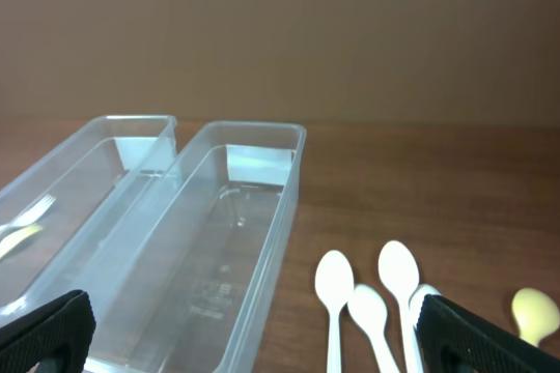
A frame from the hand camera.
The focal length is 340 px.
The lateral shift required before the jaws line up with the white handle seen at (333, 336) is 67 mm to the right.
In the pointing direction, the distance still to close between the jaws and the white handle seen at (333, 336) is 139 mm.
On the wrist cam picture, the white handle seen at (333, 336) is away from where the fingers aim, vertically, by 169 mm down.
